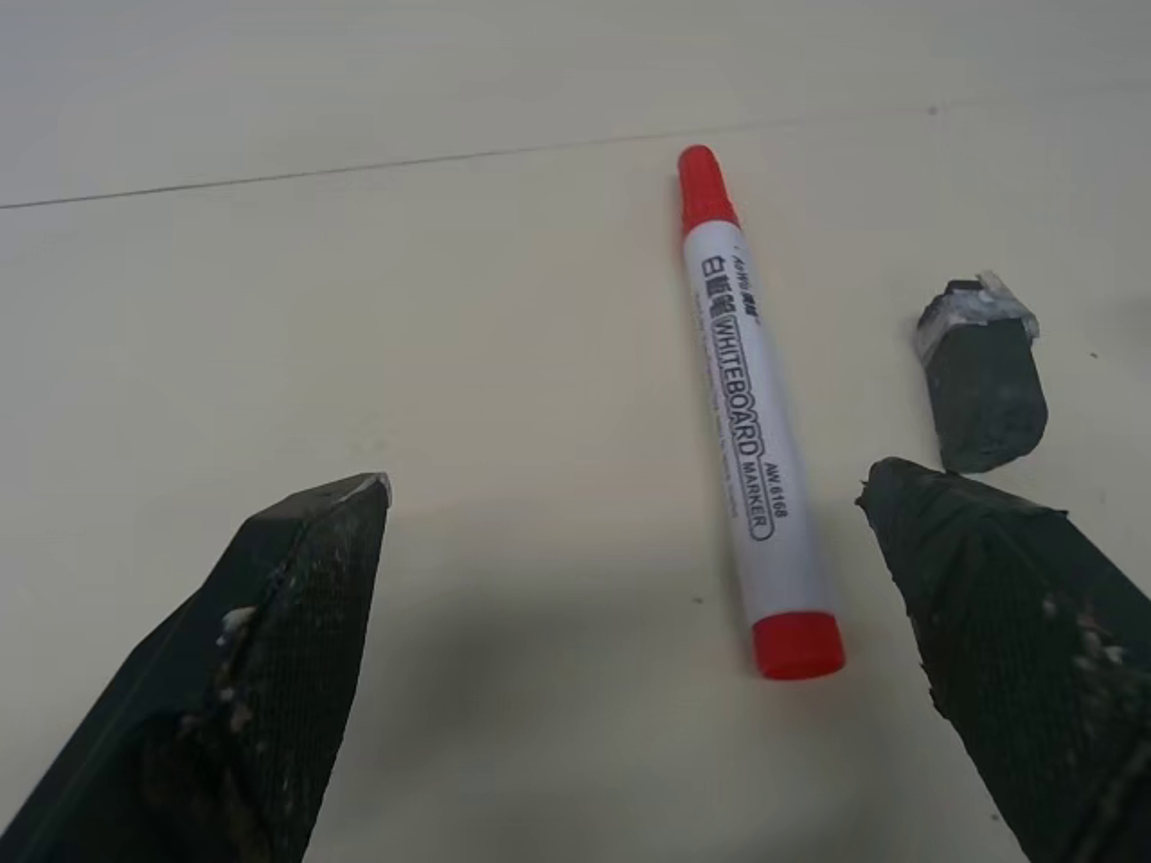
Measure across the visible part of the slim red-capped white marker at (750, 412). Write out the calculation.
Physical span ≈ 1.4 cm
Edges: (717, 420), (785, 404)
Apparent span = √((785 − 717)² + (420 − 404)²) = 70 px
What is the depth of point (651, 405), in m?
0.158
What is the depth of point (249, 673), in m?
0.060
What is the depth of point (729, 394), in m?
0.145
